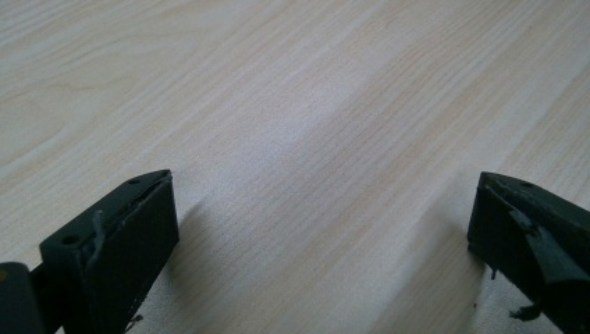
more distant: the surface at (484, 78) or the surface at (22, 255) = the surface at (484, 78)
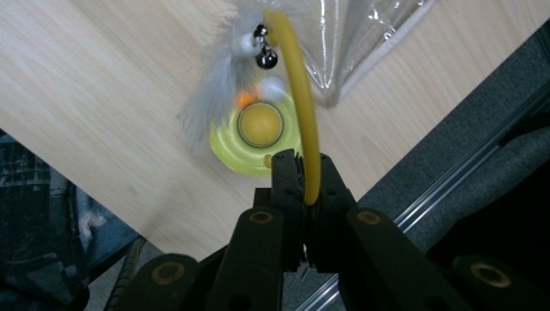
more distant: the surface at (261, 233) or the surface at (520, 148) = the surface at (520, 148)
